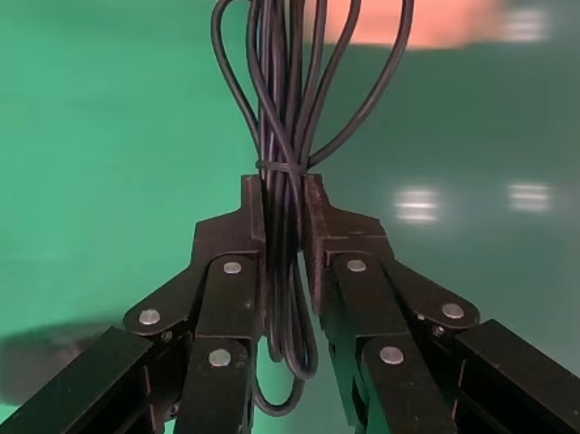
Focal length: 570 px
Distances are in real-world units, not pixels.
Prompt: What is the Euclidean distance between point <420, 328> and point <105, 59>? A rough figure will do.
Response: 13 in

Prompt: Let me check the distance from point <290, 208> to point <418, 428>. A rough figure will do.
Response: 3 in

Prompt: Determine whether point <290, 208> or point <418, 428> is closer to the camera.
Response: point <418, 428>

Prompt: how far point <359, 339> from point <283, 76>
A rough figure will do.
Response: 3 in

